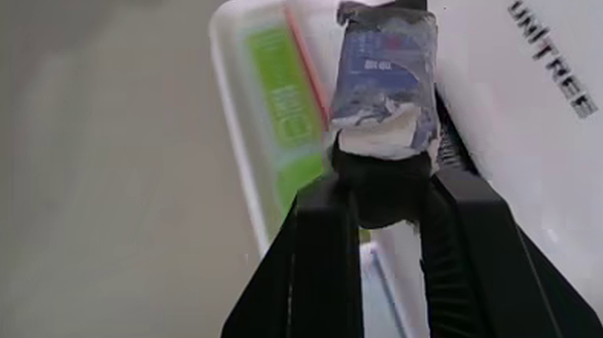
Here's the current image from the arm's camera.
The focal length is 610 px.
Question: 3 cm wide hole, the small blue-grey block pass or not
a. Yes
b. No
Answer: a. Yes

